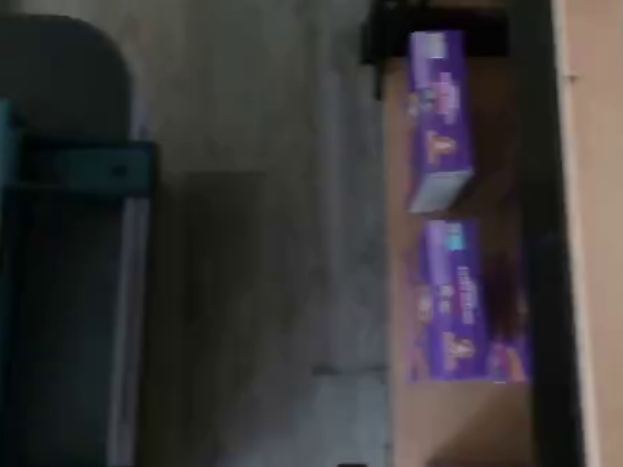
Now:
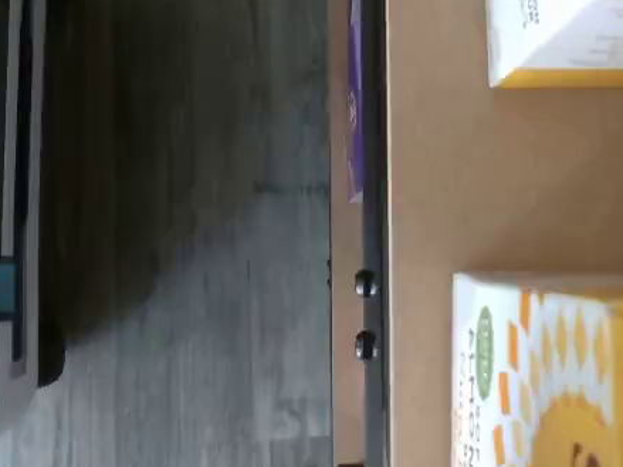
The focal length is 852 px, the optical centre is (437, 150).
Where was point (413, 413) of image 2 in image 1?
out of view
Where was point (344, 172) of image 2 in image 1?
[404, 355]
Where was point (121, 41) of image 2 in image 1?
[190, 231]
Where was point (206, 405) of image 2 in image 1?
out of view
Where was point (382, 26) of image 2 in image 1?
[571, 305]
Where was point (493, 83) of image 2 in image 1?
out of view
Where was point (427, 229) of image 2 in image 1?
out of view
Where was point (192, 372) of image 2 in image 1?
out of view
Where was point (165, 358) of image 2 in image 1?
out of view
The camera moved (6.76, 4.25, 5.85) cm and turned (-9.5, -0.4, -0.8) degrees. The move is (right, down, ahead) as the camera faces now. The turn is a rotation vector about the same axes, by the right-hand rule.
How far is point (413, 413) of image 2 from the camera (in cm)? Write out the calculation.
Same point in image 1: out of view, so can't triangulate
Depth by eye: about 23.6 cm
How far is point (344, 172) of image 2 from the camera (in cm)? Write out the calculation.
Same point in image 1: (404, 355)
Lens distortion: small
Corrected for the turn = (404, 355) rotated by (9.5, 0.4, 0.8) degrees = (409, 210)
Disparity in x = 409 - 344 = 65 px
Pixels from centre = 409 - 437 = -28 px
Depth = (focal length * move right - pixels from centre * move ahead) / disparity = (852 * 6.76 - (-28) * 5.85) / 65 = (5759.52 - (-163.8)) / 65 = 5923.32 / 65 = 91.1 cm
